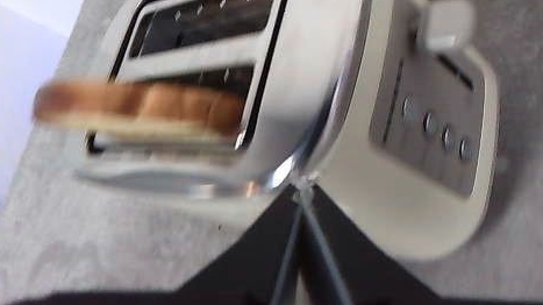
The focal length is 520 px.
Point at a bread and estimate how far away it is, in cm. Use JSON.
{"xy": [128, 111], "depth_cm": 24.5}
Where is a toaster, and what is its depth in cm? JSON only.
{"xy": [365, 85], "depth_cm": 23.9}
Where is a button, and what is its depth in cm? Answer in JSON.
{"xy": [448, 135], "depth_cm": 28.9}
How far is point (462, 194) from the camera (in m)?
0.30
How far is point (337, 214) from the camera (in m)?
0.11
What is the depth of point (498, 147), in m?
0.36
